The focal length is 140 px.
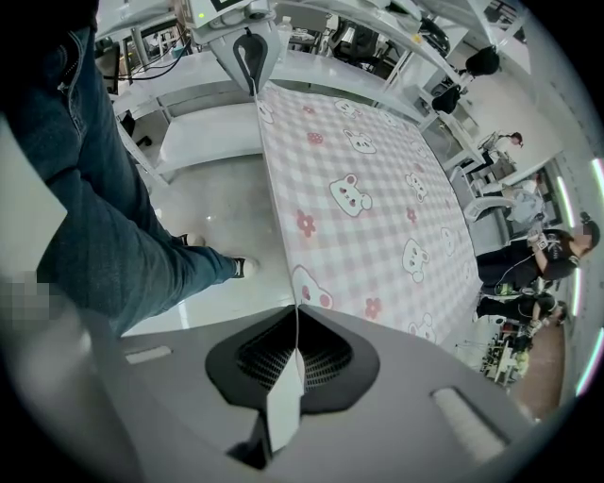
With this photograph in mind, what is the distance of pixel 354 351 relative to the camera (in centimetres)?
5.6

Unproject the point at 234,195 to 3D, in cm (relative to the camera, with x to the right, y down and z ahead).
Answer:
(-44.3, -27.8, 88.9)

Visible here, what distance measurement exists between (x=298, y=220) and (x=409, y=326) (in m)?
0.277

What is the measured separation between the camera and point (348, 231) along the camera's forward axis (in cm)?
22.2

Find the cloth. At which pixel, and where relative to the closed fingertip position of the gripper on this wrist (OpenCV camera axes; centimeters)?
[377,207], offset (16.2, -11.4, 15.8)

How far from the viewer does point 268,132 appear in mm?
213

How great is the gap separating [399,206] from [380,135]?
0.821 feet

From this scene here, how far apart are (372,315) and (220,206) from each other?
0.977 meters

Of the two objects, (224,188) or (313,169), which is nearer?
(313,169)

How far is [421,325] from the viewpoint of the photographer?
206 mm

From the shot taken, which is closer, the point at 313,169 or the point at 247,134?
the point at 313,169

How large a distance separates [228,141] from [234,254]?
2.370 ft

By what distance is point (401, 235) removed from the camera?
0.862 ft

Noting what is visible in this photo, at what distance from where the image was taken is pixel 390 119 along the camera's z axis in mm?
397

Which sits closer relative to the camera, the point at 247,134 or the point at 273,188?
the point at 273,188

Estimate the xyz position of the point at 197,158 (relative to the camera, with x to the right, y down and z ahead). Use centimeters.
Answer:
(-65.2, -50.2, 72.2)

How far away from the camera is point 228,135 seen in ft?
2.552

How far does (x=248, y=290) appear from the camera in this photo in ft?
2.553
